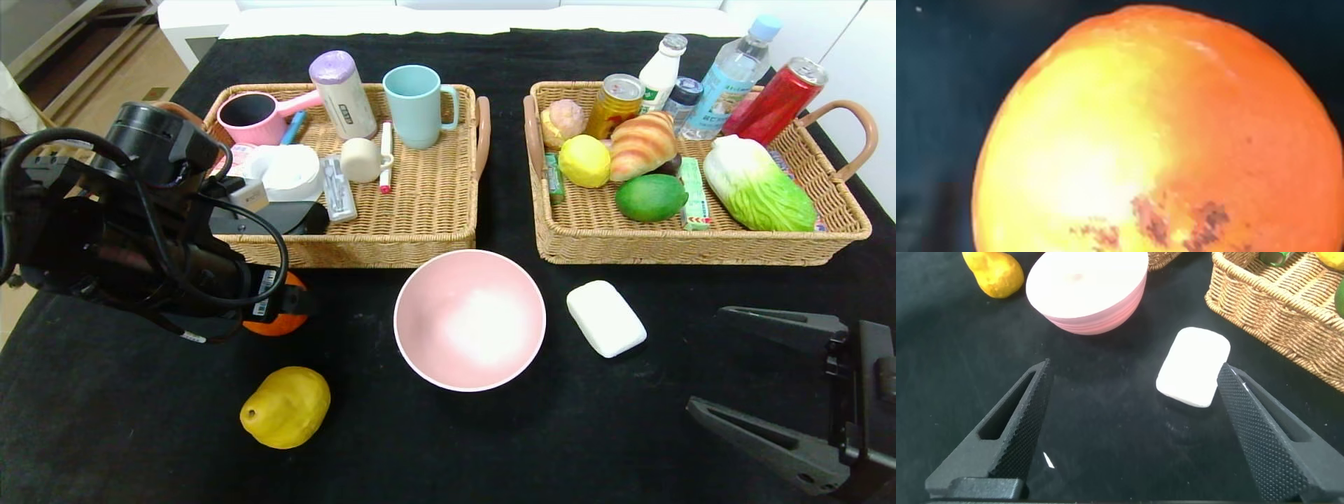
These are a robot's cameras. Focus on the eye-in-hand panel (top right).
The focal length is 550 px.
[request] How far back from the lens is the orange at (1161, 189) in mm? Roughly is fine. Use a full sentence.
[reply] The orange at (1161, 189) lies at roughly 77 mm from the camera.
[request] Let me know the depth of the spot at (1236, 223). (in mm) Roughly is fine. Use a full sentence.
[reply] From the lens, the spot at (1236, 223) is about 79 mm away.
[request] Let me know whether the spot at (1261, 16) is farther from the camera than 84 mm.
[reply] Yes.
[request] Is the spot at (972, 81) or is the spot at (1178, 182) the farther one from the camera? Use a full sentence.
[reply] Between the spot at (972, 81) and the spot at (1178, 182), the greater distance from the camera belongs to the spot at (972, 81).
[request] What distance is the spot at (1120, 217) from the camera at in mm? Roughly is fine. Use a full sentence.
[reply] From the lens, the spot at (1120, 217) is about 77 mm away.
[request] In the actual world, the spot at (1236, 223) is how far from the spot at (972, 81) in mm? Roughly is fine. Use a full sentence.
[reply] The distance from the spot at (1236, 223) to the spot at (972, 81) is 85 mm.
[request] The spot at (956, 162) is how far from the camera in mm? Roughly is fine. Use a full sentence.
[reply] The depth of the spot at (956, 162) is 146 mm.
